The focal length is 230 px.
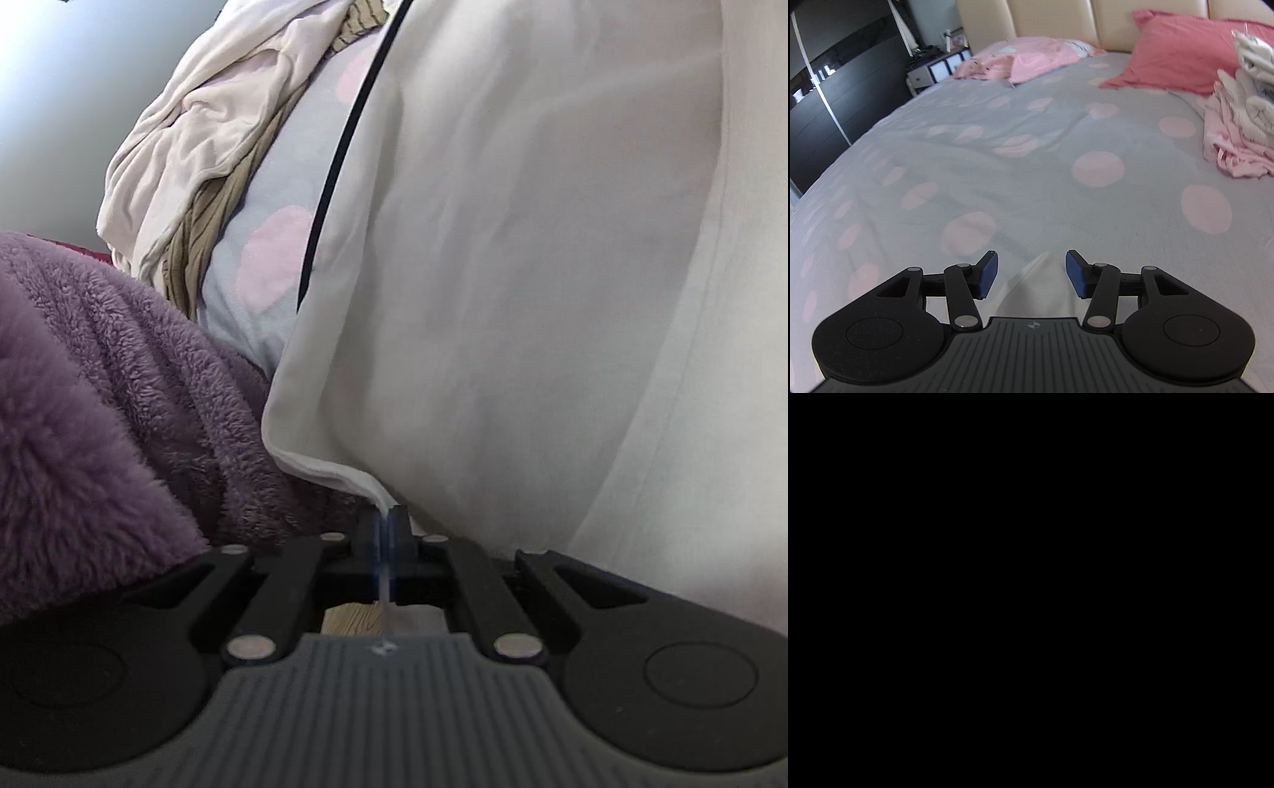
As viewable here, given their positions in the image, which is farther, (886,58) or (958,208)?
(886,58)

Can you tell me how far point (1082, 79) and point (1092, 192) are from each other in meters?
0.437

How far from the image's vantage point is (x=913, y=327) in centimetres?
5.3

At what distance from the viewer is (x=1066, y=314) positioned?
6.53 inches

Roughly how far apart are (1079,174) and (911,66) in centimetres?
193.8

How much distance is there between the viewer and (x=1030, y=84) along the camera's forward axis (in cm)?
60.0

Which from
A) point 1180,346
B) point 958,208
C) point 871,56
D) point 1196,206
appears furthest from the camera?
point 871,56

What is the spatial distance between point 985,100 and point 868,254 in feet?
1.684

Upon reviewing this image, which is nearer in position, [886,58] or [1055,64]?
[1055,64]

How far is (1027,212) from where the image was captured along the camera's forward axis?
0.260 m

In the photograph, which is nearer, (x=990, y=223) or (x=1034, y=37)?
(x=990, y=223)

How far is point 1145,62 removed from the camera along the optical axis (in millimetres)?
447

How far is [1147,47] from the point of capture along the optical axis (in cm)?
45.2

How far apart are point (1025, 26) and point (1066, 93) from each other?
0.739m

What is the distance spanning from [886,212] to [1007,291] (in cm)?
28.0

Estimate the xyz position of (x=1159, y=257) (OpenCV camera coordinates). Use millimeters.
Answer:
(115, 52, 180)

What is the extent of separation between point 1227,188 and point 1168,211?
97 mm

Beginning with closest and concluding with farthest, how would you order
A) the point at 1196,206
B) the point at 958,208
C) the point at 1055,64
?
the point at 1196,206, the point at 958,208, the point at 1055,64

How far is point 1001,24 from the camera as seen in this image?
0.928 metres

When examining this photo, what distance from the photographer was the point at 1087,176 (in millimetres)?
276

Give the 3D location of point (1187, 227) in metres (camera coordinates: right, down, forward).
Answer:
(0.156, 0.026, 0.190)

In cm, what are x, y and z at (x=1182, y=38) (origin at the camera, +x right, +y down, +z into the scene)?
(38.9, -42.6, 37.1)

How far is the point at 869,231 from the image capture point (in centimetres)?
31.3
